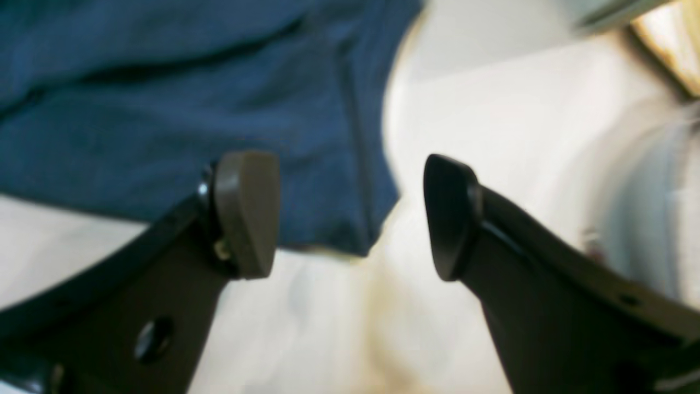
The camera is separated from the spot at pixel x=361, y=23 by 19.6 cm.
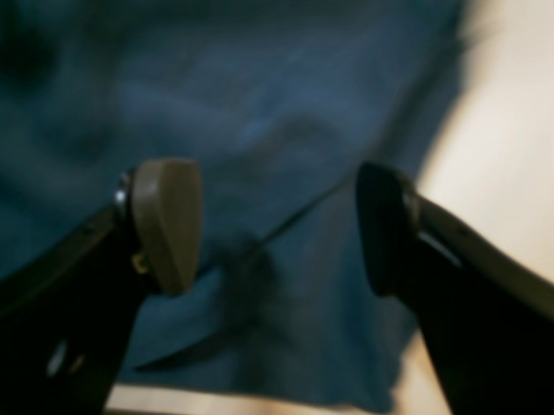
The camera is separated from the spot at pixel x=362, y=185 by 10.4 cm.
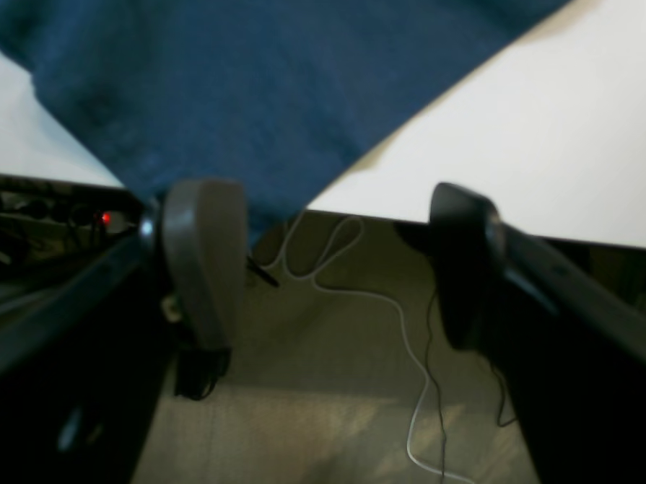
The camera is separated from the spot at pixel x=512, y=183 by 16.8 cm.
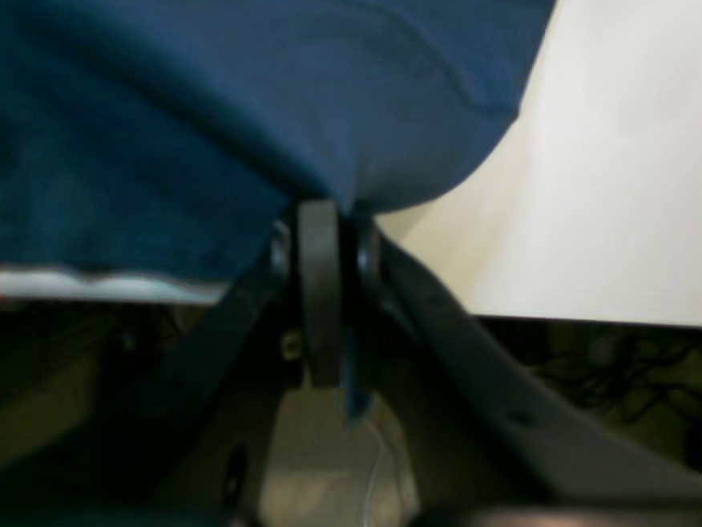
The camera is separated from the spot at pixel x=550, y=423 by 5.5 cm.
